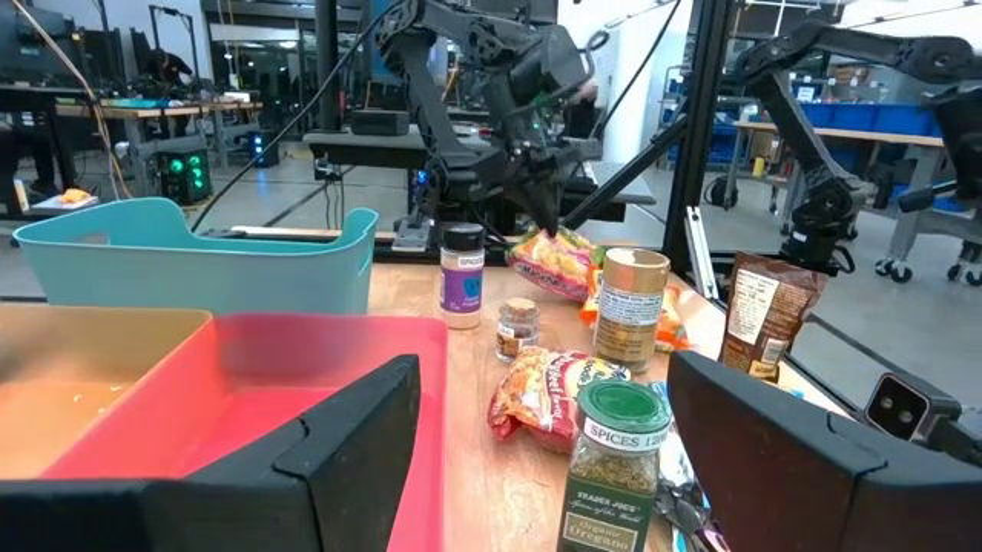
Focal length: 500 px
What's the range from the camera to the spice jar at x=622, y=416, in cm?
approximately 21.8cm
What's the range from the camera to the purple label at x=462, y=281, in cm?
approximately 53.2cm
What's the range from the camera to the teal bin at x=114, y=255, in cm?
approximately 37.0cm
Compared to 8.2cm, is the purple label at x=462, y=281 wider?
no
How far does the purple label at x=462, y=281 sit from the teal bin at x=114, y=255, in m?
approximately 0.300m
